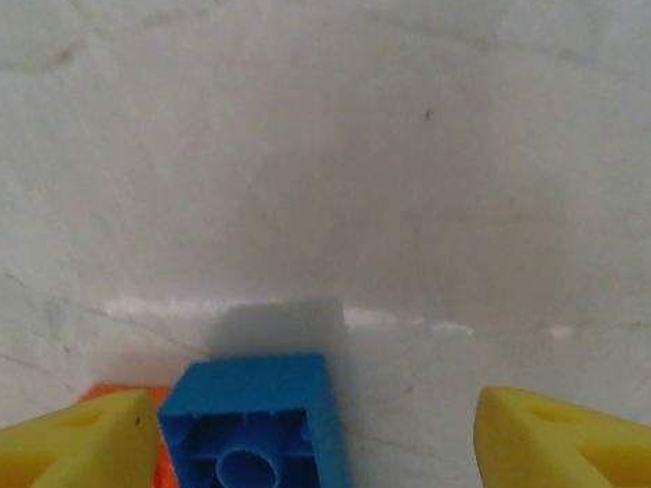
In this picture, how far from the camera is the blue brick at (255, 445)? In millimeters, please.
Looks like 107 millimetres.
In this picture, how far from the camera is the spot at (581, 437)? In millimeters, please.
Looks like 74 millimetres.
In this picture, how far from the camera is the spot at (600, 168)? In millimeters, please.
Looks like 102 millimetres.
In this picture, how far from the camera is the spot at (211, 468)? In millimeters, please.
Looks like 119 millimetres.
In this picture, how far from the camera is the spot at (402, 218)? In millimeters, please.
Looks like 111 millimetres.
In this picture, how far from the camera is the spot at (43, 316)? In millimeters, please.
Looks like 134 millimetres.
